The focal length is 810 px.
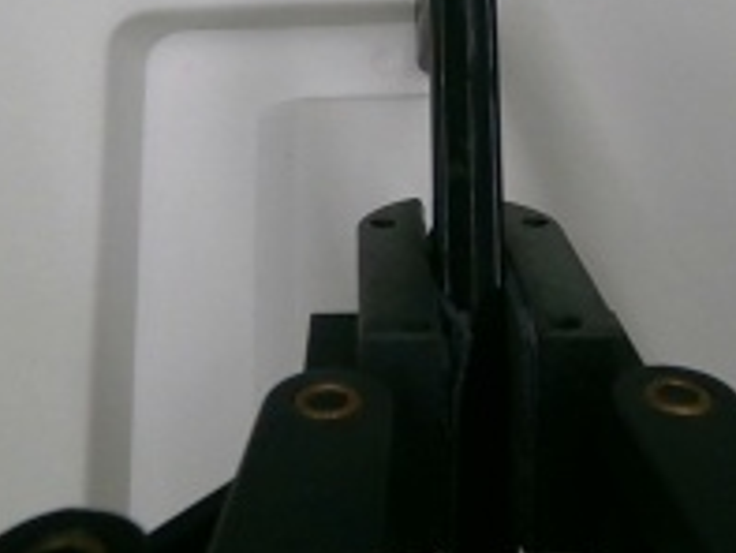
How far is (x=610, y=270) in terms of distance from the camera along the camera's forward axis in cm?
12.0

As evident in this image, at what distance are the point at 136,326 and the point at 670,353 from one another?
0.264 feet

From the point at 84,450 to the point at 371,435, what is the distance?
0.067m

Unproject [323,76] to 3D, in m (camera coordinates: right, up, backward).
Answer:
(-0.007, 0.033, -0.131)

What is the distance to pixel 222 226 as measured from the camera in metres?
0.129

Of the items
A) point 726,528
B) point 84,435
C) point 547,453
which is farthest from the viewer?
point 84,435

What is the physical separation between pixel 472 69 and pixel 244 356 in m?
0.060

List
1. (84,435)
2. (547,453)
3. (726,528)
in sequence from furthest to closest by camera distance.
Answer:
(84,435) > (547,453) > (726,528)

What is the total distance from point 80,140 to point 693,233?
0.095 metres

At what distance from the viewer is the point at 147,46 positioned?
0.439ft

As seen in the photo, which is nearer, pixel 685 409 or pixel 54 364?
pixel 685 409

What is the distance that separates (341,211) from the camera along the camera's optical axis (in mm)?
127

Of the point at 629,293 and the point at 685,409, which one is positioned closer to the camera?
the point at 685,409

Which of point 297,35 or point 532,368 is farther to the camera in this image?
point 297,35

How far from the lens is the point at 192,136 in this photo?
131mm

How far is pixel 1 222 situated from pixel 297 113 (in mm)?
49

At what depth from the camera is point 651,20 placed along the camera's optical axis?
0.413 ft

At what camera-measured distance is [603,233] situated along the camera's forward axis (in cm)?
12.2

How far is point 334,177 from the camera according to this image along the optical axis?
0.418 ft

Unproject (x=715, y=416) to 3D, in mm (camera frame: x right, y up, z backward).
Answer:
(28, -11, -67)

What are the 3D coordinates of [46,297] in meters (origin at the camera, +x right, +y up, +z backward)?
(-0.048, -0.003, -0.123)

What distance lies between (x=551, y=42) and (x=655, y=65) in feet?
0.055

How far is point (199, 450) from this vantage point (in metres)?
0.124
